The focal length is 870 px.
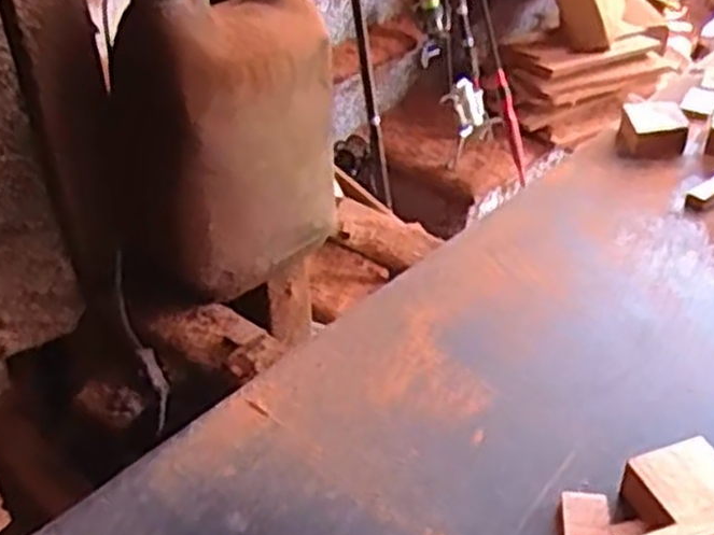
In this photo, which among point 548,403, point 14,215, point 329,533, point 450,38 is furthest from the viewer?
point 450,38

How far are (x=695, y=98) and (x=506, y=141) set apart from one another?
822mm

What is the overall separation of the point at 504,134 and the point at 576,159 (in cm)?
93.7

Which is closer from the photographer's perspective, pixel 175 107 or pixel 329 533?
pixel 329 533

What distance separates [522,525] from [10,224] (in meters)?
0.465

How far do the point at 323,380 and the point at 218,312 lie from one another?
0.174m

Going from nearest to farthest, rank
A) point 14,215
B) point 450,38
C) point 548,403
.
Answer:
1. point 548,403
2. point 14,215
3. point 450,38

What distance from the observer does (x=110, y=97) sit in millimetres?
727

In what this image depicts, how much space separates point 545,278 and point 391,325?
14.5 cm

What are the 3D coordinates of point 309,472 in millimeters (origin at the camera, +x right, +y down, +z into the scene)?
(-32, 137, 573)

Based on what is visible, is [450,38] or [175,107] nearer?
[175,107]

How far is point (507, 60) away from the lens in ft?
6.180

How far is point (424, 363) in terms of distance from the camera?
0.654m

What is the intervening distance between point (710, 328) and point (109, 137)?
511 millimetres

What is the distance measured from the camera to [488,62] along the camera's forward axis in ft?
5.954

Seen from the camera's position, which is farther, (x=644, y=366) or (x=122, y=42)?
(x=122, y=42)

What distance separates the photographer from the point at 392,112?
1932mm

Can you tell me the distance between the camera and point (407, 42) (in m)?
1.922

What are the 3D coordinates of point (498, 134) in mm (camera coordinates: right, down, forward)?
(288, -271, 1797)

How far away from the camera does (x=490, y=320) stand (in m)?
0.691

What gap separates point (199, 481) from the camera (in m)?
0.570

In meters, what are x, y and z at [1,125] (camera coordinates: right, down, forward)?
(-0.274, -0.109, 0.668)

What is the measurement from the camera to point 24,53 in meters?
0.675
